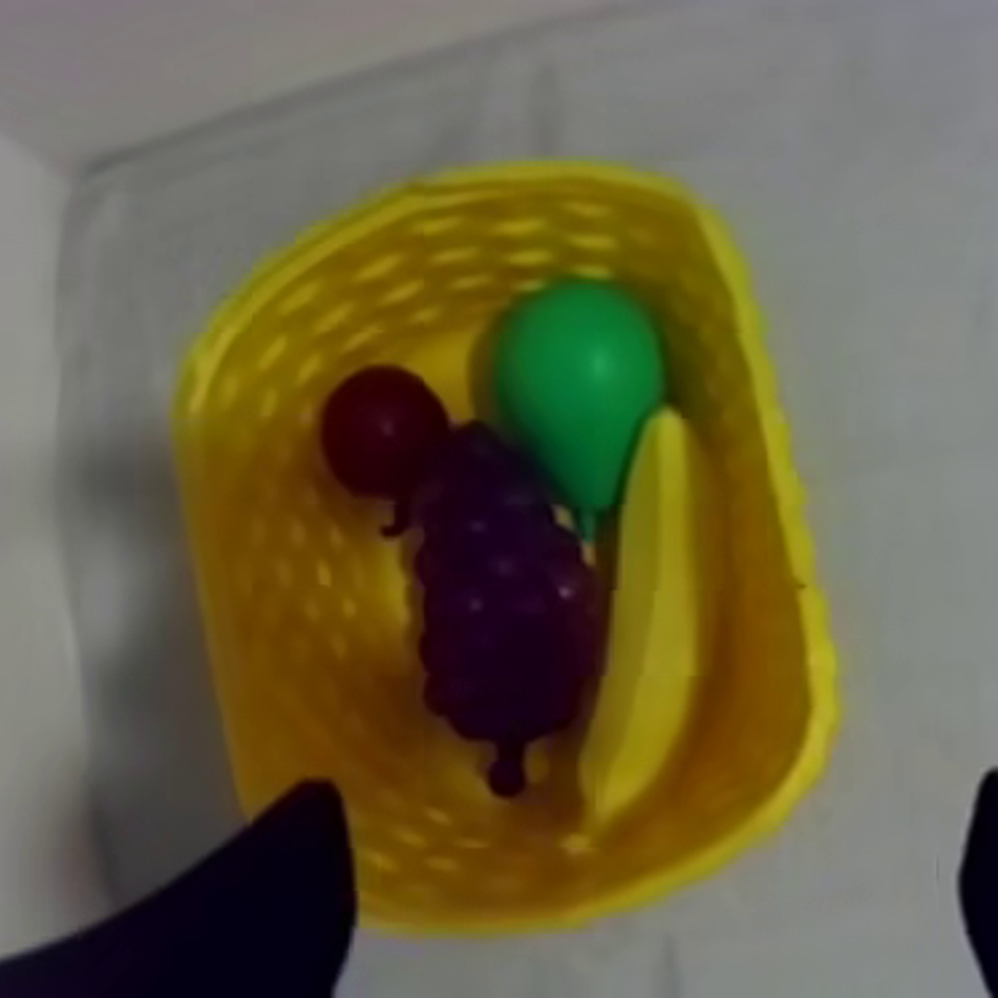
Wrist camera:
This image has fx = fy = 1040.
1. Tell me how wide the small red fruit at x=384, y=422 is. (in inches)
1.9
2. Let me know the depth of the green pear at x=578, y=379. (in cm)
34.9
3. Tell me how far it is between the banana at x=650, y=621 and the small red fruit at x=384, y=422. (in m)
0.125
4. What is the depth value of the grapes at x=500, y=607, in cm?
33.6
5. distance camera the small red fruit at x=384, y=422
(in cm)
37.3
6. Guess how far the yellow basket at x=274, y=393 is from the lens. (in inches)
13.8
